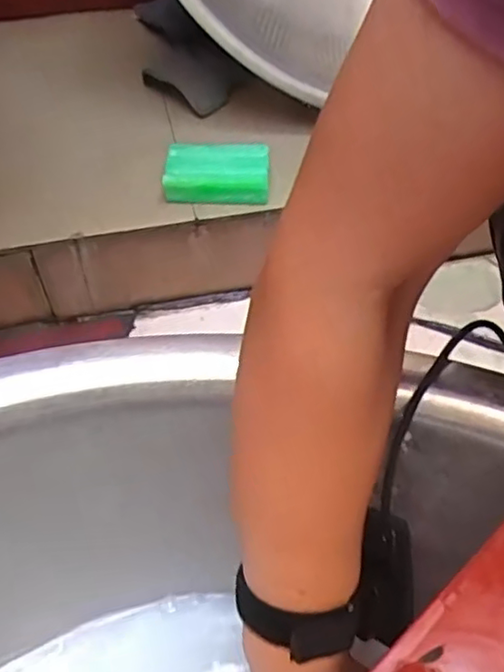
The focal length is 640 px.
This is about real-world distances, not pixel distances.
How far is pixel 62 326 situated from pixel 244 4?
0.418m

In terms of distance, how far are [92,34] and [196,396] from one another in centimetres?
68.7

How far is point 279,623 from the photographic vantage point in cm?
30.9

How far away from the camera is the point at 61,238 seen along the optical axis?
2.036 feet

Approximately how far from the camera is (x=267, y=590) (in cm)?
31.0

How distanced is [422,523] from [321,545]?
136mm

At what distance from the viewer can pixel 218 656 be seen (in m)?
0.435

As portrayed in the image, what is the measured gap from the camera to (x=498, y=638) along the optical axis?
0.274m

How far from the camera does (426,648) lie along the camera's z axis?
0.279 m

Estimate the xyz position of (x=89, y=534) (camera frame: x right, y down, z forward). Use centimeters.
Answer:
(-10.2, 12.6, 41.3)

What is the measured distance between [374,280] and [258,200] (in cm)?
42.9

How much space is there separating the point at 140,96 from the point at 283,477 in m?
0.646

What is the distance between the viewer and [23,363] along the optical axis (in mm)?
357

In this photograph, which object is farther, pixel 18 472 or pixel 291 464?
pixel 18 472

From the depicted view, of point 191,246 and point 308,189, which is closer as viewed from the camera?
point 308,189

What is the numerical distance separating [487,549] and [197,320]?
0.449m

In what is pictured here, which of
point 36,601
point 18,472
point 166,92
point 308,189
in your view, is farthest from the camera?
point 166,92

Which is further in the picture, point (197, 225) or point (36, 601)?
point (197, 225)

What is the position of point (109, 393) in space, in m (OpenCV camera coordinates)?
(-0.079, 0.032, 0.363)

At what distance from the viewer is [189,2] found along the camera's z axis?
0.662 metres

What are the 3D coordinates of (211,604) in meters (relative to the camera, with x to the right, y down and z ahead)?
(-0.028, 0.188, 0.451)

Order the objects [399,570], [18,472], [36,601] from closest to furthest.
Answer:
[399,570]
[18,472]
[36,601]

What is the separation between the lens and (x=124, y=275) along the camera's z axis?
0.668 metres
